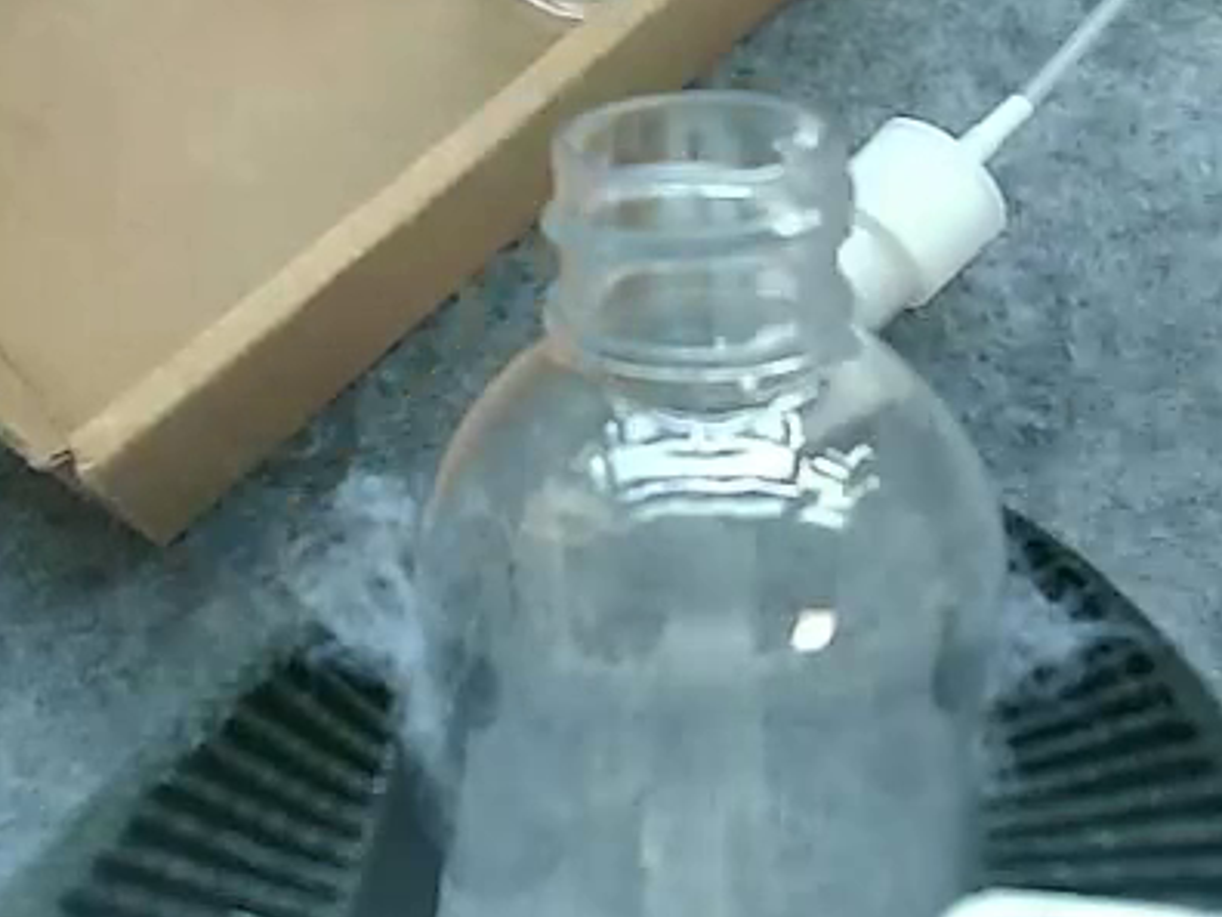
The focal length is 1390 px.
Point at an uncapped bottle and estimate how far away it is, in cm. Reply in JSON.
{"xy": [692, 504], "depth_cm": 9.0}
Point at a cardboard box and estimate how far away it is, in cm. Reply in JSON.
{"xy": [217, 199], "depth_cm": 21.1}
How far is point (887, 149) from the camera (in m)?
0.198
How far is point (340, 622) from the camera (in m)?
0.106
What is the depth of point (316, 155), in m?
0.214
